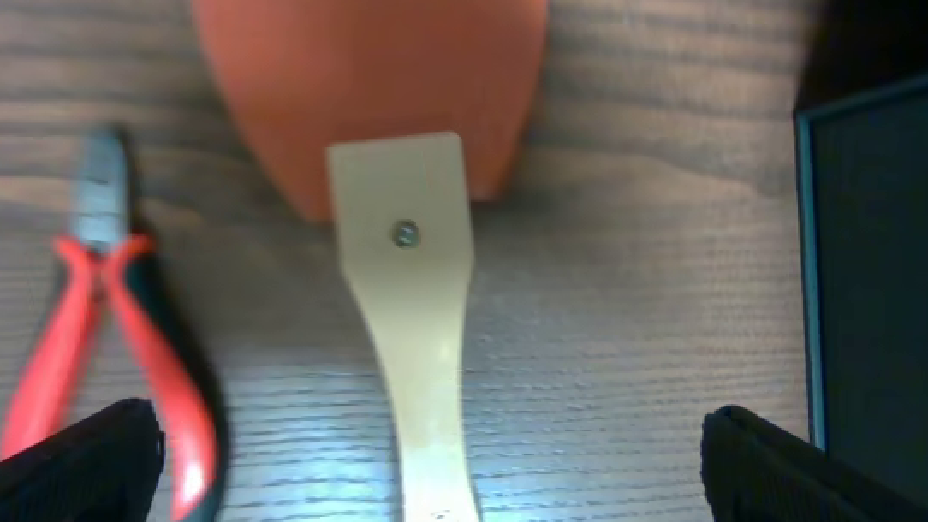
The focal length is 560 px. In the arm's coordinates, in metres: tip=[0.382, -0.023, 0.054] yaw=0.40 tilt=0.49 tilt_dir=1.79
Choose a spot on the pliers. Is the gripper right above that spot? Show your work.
Pliers: pixel (105, 254)
Where the gripper would land: (414, 376)
Error right in the image ≈ -0.079 m
Error up in the image ≈ 0.030 m
Image right, in the arm's axes = (cos(yaw), sin(yaw)) = (cos(0.40), sin(0.40)) = (0.921, 0.389)
Image up, in the arm's axes = (-sin(yaw), cos(yaw)) = (-0.389, 0.921)
Move = error right × image right + error up × image up = -0.079 × (0.921, 0.389) + 0.030 × (-0.389, 0.921) = (-0.084, -0.003) m
New position = tip + move = (0.382, -0.023) + (-0.084, -0.003) = (0.298, -0.026) m
Length of the move = √((-0.084)² + (-0.003)²) = 0.084 m
Lined up (within 0.02 m)? 0.084 ≥ 0.02, so no
